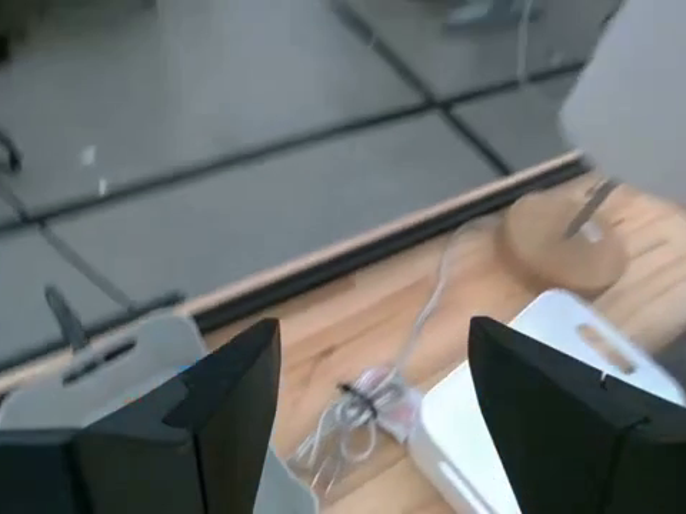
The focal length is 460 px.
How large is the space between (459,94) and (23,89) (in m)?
1.91

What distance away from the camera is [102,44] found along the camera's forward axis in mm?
2089

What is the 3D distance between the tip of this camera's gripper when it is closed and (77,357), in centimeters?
30.3

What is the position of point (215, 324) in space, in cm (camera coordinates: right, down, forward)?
(-11.9, 6.3, 42.7)

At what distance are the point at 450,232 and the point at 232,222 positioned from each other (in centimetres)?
118.1

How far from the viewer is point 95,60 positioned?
201.4cm

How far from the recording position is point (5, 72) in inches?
74.31

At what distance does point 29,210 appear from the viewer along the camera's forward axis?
1.52 metres

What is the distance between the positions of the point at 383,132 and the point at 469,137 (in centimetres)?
39.5

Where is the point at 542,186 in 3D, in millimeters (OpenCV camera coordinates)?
(259, -92, 605)

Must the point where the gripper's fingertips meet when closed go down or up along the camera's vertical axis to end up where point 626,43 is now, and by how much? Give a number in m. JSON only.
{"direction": "up", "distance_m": 0.177}

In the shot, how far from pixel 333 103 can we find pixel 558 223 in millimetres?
1706

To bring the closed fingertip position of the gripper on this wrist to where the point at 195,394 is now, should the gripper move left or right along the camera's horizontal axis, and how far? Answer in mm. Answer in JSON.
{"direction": "left", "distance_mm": 30}

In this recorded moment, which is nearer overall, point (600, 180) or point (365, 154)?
point (600, 180)

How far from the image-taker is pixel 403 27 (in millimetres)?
2557

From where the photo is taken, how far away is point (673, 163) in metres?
0.36

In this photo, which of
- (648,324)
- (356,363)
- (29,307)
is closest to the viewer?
(356,363)

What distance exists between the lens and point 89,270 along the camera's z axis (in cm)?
142.7

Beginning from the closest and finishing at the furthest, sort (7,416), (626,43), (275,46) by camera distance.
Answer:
1. (7,416)
2. (626,43)
3. (275,46)

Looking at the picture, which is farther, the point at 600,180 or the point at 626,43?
the point at 600,180

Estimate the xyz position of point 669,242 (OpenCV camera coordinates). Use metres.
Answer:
(0.415, -0.019, 0.589)

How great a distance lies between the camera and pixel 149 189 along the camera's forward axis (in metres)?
1.65

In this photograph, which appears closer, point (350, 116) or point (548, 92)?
point (350, 116)

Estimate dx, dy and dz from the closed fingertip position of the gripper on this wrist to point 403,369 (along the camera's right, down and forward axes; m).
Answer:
(0.049, 0.087, 0.331)

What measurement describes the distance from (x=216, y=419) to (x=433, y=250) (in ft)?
1.59

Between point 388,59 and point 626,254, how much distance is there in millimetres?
2090

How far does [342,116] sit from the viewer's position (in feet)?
6.69
